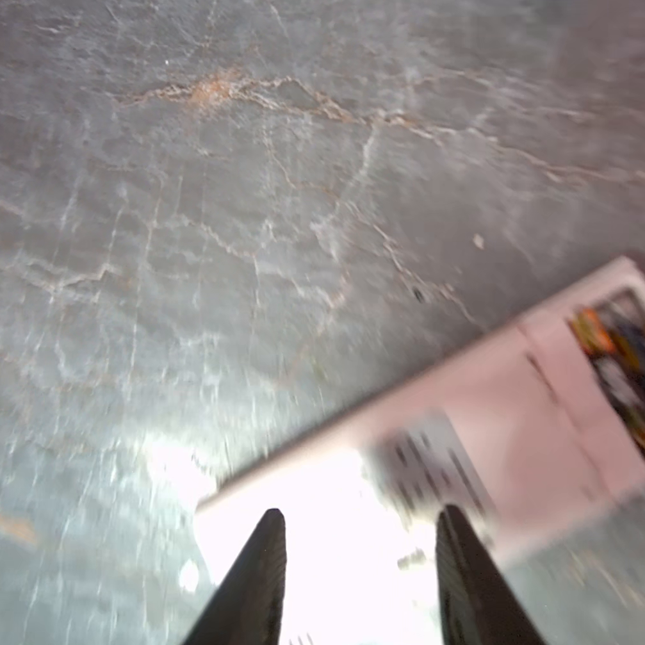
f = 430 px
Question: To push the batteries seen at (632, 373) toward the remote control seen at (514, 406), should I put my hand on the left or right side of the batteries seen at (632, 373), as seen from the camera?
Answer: Right.

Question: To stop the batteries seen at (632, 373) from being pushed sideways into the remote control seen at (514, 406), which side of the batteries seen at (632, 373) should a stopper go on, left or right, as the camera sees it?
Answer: Left.

